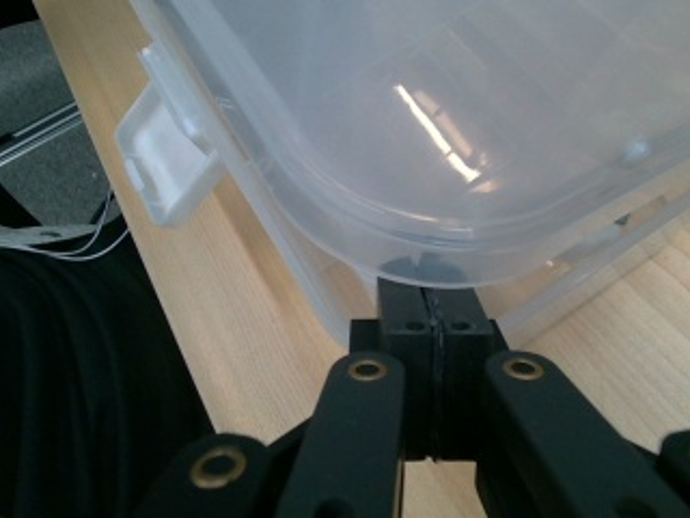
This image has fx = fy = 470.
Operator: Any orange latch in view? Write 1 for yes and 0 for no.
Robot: 0
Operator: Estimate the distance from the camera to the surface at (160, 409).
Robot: Around 29.2 centimetres
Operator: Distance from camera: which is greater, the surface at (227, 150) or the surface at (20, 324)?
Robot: The surface at (20, 324)
